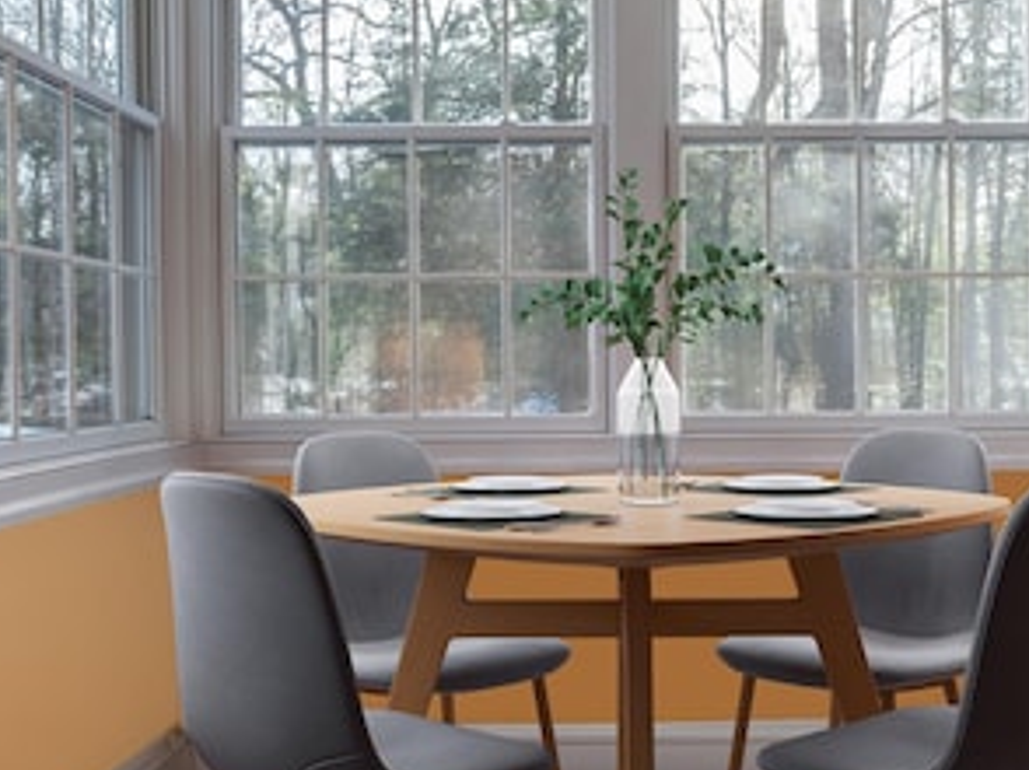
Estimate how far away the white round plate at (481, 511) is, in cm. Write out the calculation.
Endpoints: (420, 511), (564, 511)
True size: about 24.5 cm
Apparent size = 564 - 420 = 144 px
Focal length: about 1350 px
Depth = focal length * true size / apparent size = 1350 * 24.5 / 144 = 229.7 cm
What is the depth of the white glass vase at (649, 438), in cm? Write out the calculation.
Endpoints: (651, 355), (647, 503)
True size: about 28.0 cm
Apparent size = sqrt((651 - 647)^2 + (503 - 355)^2) = 148 px
Depth = focal length * true size / apparent size = 1350 * 28.0 / 148 = 255.4 cm
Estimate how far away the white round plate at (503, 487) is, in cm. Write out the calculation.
Endpoints: (450, 486), (571, 486)
True size: about 24.5 cm
Apparent size = 571 - 450 = 121 px
Depth = focal length * true size / apparent size = 1350 * 24.5 / 121 = 273.3 cm
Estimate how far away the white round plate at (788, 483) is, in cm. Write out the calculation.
Endpoints: (722, 485), (840, 482)
True size: about 24.0 cm
Apparent size = sqrt((840 - 722)^2 + (485 - 482)^2) = 118 px
Depth = focal length * true size / apparent size = 1350 * 24.0 / 118 = 274.6 cm
